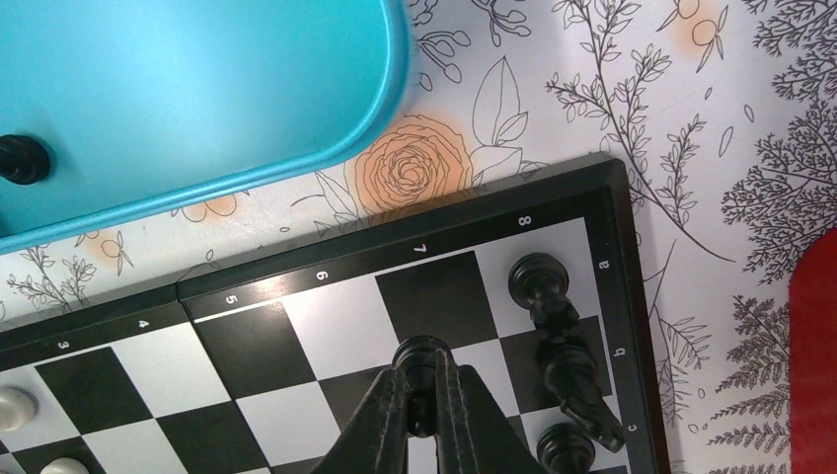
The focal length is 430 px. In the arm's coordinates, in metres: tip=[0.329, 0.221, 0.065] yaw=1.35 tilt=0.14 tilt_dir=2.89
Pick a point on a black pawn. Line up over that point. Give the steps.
Black pawn: pixel (422, 356)
Going straight down, the gripper lands at: (428, 391)
Gap right in the picture ≈ -0.001 m
Gap up in the picture ≈ 0.004 m
Picture right, in the arm's axes = (cos(yaw), sin(yaw)) = (cos(1.35), sin(1.35)) = (0.219, 0.976)
Picture up, in the arm's axes = (-sin(yaw), cos(yaw)) = (-0.976, 0.219)
Move = gap right × picture right + gap up × picture up = -0.001 × (0.219, 0.976) + 0.004 × (-0.976, 0.219) = (-0.004, 0.000) m
Target = tip + move = (0.329, 0.221) + (-0.004, 0.000) = (0.325, 0.221) m
Length of the move = √((-0.004)² + 0.000²) = 0.004 m
Lined up already (within 0.02 m)? 0.004 < 0.02, so yes
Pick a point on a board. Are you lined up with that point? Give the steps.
Board: pixel (327, 315)
Going straight down, the gripper lands at: (428, 391)
Gap right in the picture ≈ -0.032 m
Gap up in the picture ≈ -0.002 m
Picture right, in the arm's axes = (cos(yaw), sin(yaw)) = (cos(1.35), sin(1.35)) = (0.219, 0.976)
Picture up, in the arm's axes = (-sin(yaw), cos(yaw)) = (-0.976, 0.219)
Move = gap right × picture right + gap up × picture up = -0.032 × (0.219, 0.976) + (-0.002) × (-0.976, 0.219) = (-0.005, -0.032) m
Target = tip + move = (0.329, 0.221) + (-0.005, -0.032) = (0.324, 0.189) m
Length of the move = √((-0.005)² + (-0.032)²) = 0.032 m
Lined up (within 0.02 m)? 0.032 ≥ 0.02, so no
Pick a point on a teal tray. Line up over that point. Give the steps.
Teal tray: pixel (196, 89)
Going straight down, the gripper lands at: (428, 391)
Gap right in the picture ≈ -0.070 m
Gap up in the picture ≈ 0.068 m
Picture right, in the arm's axes = (cos(yaw), sin(yaw)) = (cos(1.35), sin(1.35)) = (0.219, 0.976)
Picture up, in the arm's axes = (-sin(yaw), cos(yaw)) = (-0.976, 0.219)
Move = gap right × picture right + gap up × picture up = -0.070 × (0.219, 0.976) + 0.068 × (-0.976, 0.219) = (-0.082, -0.053) m
Target = tip + move = (0.329, 0.221) + (-0.082, -0.053) = (0.247, 0.168) m
Length of the move = √((-0.082)² + (-0.053)²) = 0.098 m
Lined up already (within 0.02 m)? 0.098 ≥ 0.02, so no
